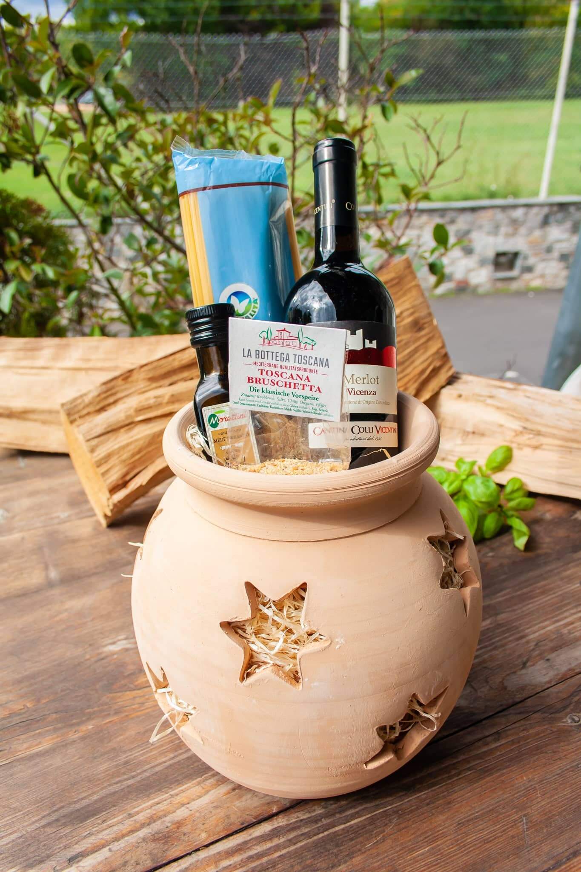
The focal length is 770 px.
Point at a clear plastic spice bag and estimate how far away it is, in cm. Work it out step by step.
Pixel: (288, 445)
Edges: (228, 443), (348, 446)
Apparent size = √((348 - 228)² + (446 - 443)²) = 120 px
True size ≈ 8.1 cm
Depth = focal length × true size / apparent size = 770 × 8.1 / 120 = 52.0 cm
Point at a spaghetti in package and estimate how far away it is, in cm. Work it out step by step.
Pixel: (236, 229)
Edges: (213, 151), (264, 320)
Apparent size = √((264 - 213)² + (320 - 151)²) = 177 px
True size ≈ 13.3 cm
Depth = focal length × true size / apparent size = 770 × 13.3 / 177 = 57.9 cm
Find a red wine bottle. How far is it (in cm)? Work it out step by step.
Pixel: (350, 305)
Edges: (321, 140), (379, 460)
Apparent size = √((379 - 321)² + (460 - 140)²) = 325 px
True size ≈ 21.8 cm
Depth = focal length × true size / apparent size = 770 × 21.8 / 325 = 51.6 cm
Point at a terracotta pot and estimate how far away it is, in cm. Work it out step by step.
Pixel: (342, 603)
Edges: (265, 791), (401, 393)
Apparent size = √((401 - 265)² + (791 - 393)²) = 421 px
True size ≈ 25.4 cm
Depth = focal length × true size / apparent size = 770 × 25.4 / 421 = 46.5 cm
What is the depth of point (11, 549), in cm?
85.4
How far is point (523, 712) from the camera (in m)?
0.594
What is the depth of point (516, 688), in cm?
61.7
